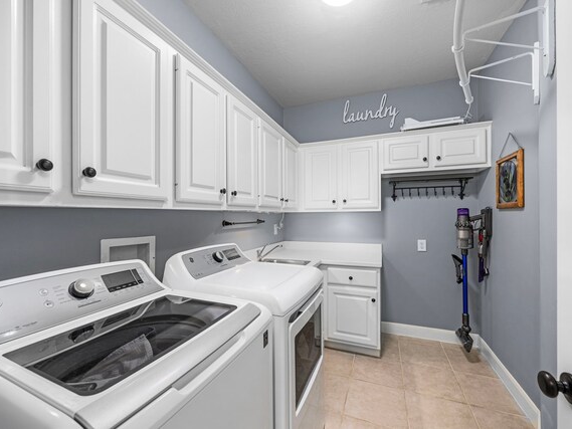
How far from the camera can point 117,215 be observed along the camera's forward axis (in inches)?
49.4

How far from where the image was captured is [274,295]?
1.08 meters

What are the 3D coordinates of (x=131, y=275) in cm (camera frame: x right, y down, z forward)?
(-65, 26, 107)

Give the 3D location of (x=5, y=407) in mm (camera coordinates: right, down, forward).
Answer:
(-505, 348, 454)

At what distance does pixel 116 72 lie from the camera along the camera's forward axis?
35.8 inches

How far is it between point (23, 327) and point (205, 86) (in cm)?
123

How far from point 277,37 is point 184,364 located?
2.32 metres

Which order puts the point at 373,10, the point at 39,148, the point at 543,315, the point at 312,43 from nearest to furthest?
the point at 39,148 < the point at 543,315 < the point at 373,10 < the point at 312,43

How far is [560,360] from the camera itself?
0.65 metres

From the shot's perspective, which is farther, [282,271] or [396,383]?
[396,383]

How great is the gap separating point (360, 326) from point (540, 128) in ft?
6.44

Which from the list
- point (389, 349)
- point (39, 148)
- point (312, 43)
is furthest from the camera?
point (389, 349)

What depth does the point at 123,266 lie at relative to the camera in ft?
3.47

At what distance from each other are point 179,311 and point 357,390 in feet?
5.65

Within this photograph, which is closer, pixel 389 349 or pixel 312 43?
pixel 312 43

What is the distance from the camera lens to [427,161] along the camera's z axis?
2.47 metres

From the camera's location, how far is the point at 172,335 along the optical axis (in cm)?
77

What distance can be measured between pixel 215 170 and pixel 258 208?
599 mm

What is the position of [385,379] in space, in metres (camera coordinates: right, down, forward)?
(0.82, 1.36, 2.09)

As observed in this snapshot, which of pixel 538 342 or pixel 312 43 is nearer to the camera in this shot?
pixel 538 342

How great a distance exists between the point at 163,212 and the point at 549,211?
2.18 metres

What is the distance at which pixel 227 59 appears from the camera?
223 cm

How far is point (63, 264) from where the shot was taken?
3.39 ft
